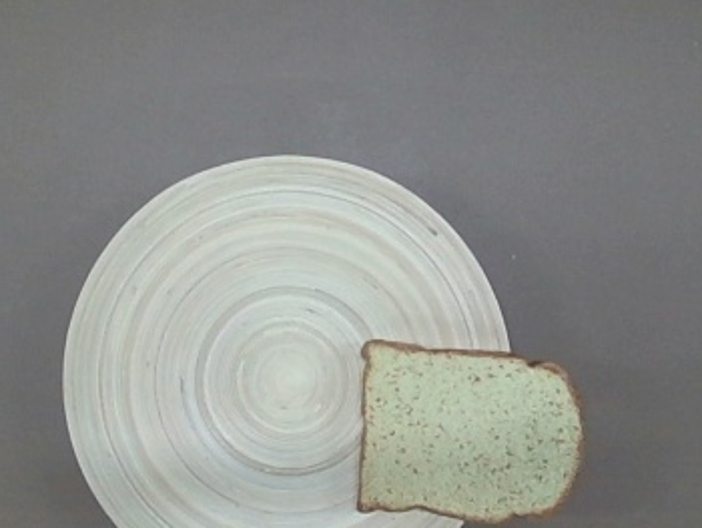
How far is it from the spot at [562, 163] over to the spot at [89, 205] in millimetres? 332 millimeters
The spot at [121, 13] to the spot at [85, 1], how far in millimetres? 26 millimeters
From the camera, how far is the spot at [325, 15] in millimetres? 553 millimeters
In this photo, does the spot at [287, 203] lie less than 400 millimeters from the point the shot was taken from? No
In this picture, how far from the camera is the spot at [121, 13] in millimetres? 550 millimeters
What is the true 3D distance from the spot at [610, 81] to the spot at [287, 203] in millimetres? 239 millimeters
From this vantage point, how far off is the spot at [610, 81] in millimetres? 555 millimeters
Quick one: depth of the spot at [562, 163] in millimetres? 553 millimeters
